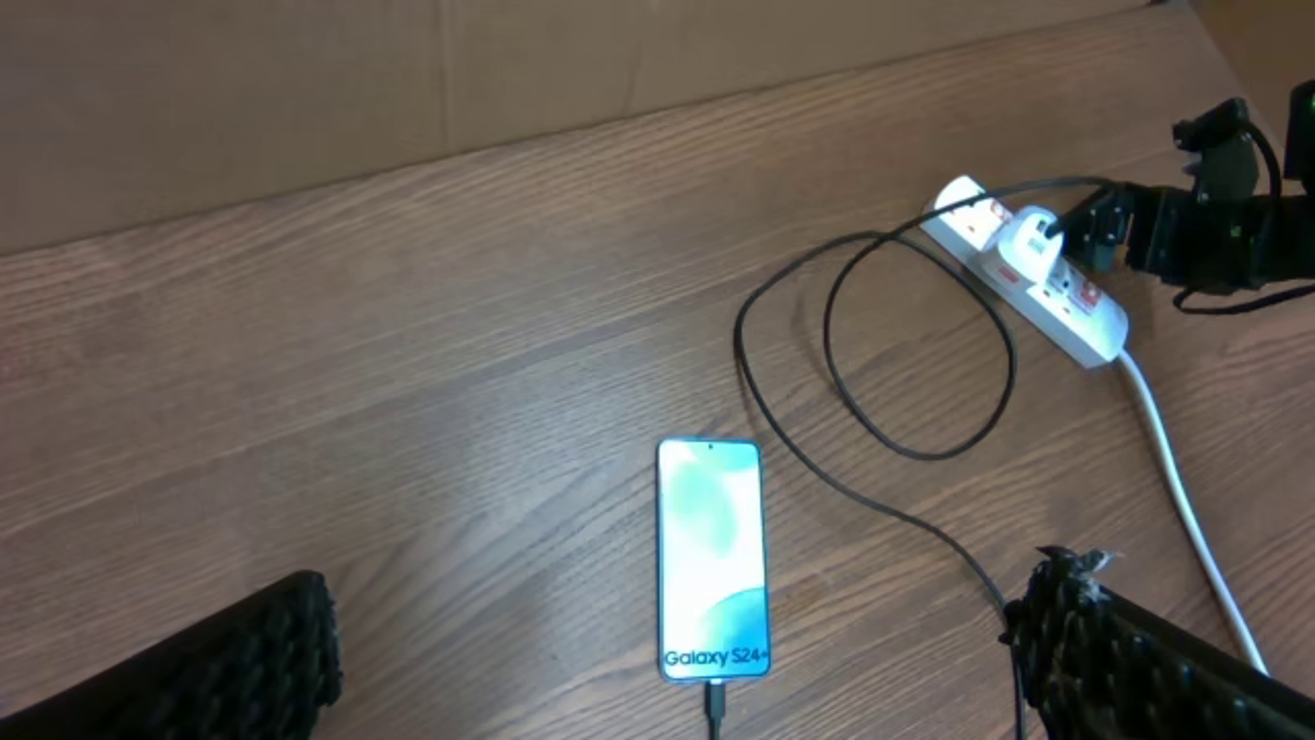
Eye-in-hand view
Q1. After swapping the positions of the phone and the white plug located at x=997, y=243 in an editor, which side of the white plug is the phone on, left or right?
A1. Right

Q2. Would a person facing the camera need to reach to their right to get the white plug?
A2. No

